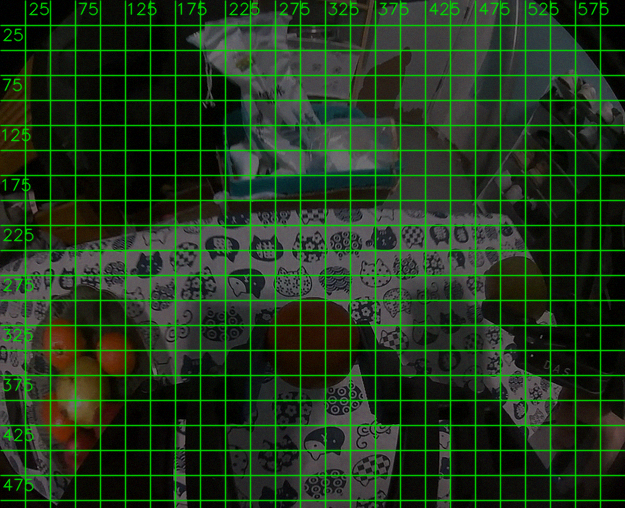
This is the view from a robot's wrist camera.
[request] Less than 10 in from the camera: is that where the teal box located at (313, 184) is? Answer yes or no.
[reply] no
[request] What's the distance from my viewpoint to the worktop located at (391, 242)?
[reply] 12.1 in
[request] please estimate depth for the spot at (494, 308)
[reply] 5.6 in
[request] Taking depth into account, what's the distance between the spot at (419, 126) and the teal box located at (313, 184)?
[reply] 63.6 in
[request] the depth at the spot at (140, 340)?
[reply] 7.6 in
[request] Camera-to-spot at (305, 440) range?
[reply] 7.0 in
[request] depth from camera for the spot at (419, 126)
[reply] 57.7 in
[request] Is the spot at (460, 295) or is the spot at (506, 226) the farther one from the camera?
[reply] the spot at (506, 226)
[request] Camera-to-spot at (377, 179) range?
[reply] 17.3 in
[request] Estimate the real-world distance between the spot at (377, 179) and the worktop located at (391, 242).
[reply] 7.6 in
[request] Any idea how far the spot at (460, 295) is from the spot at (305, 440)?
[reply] 11.0 in
